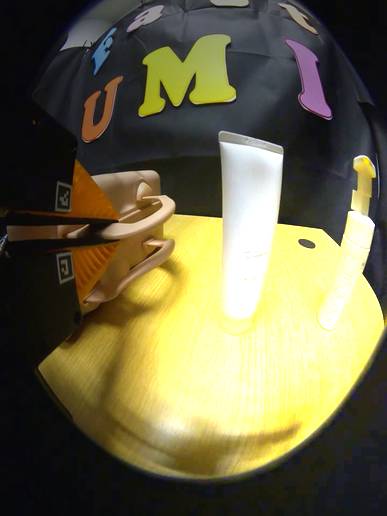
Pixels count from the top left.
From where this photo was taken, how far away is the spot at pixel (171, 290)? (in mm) It's 239 mm away.
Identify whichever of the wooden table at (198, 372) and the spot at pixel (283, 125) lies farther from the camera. It's the spot at pixel (283, 125).
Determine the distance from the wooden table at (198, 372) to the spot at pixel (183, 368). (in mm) 16 mm or so.
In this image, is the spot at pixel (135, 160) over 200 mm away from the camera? yes
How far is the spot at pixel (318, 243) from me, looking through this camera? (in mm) Close to 333 mm.
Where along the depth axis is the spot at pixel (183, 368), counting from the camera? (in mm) I'd say 143 mm.
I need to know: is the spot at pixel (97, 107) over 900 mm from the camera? no
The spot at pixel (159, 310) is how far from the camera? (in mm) I'd estimate 207 mm.
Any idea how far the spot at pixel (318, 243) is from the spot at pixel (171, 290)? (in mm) Around 418 mm, point to point.
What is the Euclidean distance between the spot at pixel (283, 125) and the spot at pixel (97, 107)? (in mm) It comes to 806 mm.
